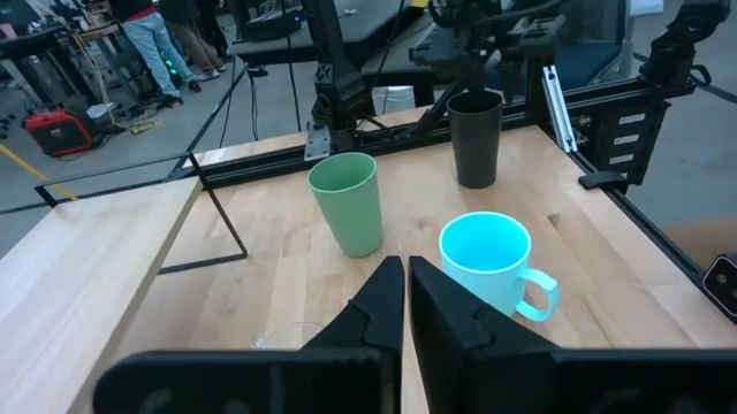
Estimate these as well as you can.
* **the black tumbler at <475, 137> horizontal offset from tool tip:** 132 mm right
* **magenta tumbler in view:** NO
